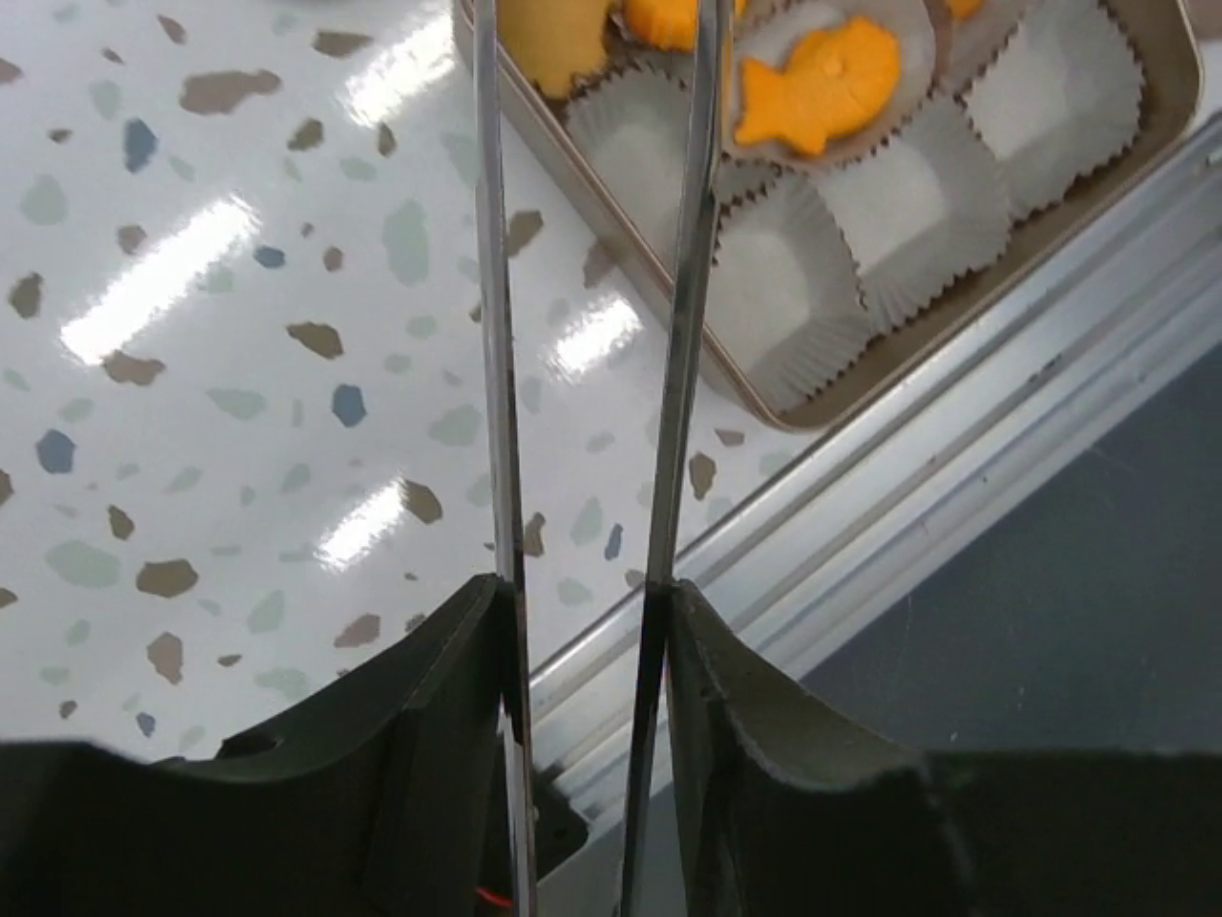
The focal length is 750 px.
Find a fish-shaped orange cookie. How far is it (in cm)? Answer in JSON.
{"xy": [837, 81], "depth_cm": 25.5}
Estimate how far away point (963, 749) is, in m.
0.381
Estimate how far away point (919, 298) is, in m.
0.275
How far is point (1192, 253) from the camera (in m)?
0.326
